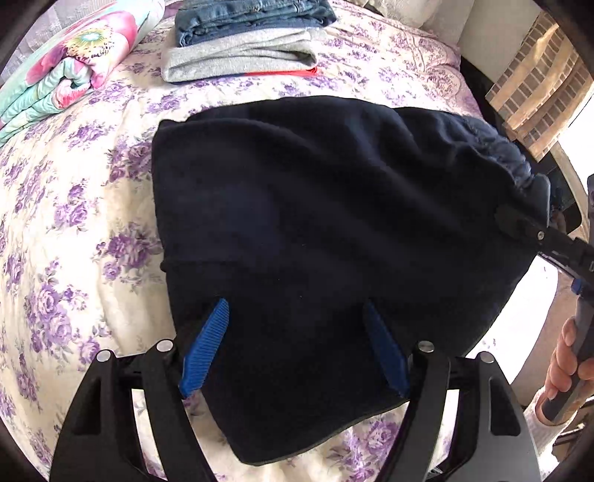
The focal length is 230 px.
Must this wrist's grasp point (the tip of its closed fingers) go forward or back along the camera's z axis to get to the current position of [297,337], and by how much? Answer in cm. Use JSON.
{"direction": "back", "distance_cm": 2.0}

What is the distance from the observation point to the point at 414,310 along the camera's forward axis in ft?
0.36

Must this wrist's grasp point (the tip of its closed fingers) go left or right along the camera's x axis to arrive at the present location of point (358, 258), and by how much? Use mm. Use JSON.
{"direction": "right", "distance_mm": 35}

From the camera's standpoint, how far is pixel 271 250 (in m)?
0.13

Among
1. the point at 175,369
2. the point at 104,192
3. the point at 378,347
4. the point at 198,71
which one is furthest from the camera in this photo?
the point at 198,71

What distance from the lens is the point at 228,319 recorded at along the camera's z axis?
110 mm

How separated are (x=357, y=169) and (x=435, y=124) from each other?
88mm

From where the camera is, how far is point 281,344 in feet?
0.36

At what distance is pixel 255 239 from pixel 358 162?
0.08 metres

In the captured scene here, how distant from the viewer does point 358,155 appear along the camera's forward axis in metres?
0.13

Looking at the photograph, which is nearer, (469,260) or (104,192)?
(469,260)

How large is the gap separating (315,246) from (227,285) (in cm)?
5.3

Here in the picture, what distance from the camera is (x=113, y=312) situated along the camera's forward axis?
0.11 m

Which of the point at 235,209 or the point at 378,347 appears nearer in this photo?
the point at 378,347

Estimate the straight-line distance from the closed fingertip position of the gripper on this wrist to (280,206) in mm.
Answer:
57

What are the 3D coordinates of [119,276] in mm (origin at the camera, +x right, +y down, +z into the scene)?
(-123, 23, 124)

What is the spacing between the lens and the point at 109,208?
0.455ft

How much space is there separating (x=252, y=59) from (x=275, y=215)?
264 millimetres

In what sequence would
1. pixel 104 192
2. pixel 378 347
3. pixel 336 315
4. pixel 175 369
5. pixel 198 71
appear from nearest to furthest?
pixel 175 369, pixel 378 347, pixel 336 315, pixel 104 192, pixel 198 71

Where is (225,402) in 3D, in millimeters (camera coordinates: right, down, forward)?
(-37, 86, 97)

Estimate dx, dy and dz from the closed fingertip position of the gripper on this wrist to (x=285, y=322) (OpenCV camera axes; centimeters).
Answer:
(-0.5, 0.6, -1.6)

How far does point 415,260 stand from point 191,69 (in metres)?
0.32

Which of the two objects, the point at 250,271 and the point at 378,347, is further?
the point at 250,271

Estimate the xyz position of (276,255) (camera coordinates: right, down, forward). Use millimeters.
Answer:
(-10, 6, 125)

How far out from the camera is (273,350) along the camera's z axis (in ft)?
0.36

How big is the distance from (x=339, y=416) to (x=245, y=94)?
31.4cm

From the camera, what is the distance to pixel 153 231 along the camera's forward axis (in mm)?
145
